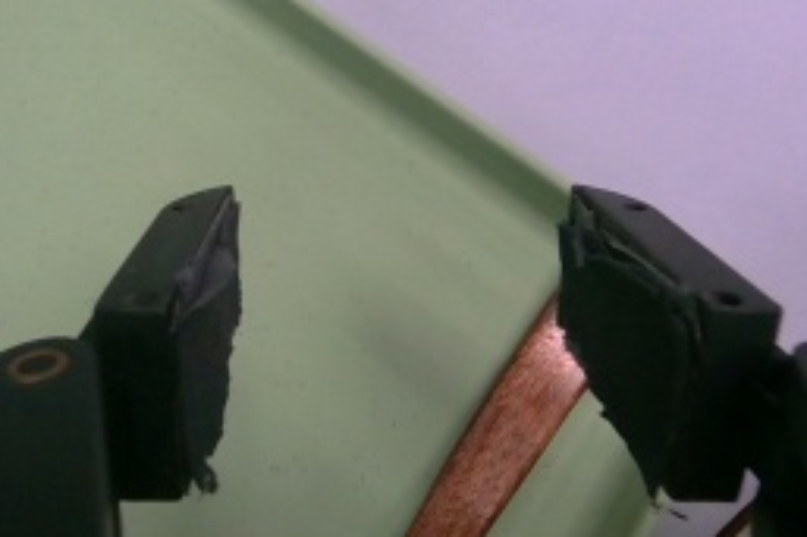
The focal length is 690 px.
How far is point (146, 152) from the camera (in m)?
0.158
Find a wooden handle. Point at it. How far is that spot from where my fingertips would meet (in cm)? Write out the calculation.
Where the fingertips would meet: pixel (398, 240), depth ~ 11.2 cm
Wooden handle: pixel (538, 394), depth ~ 13.8 cm
Ahead = object depth - fingertip depth = 13.8 - 11.2 = 2.6 cm
Right of the fingertips ~ 3.1 cm
Down from the fingertips ~ 3.3 cm
Straight-line distance = sqrt(ahead**2 + right**2 + down**2) = sqrt(2.6**2 + 3.1**2 + 3.3**2) = 5.2 cm
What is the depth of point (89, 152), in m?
0.157
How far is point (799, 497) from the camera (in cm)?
6.2
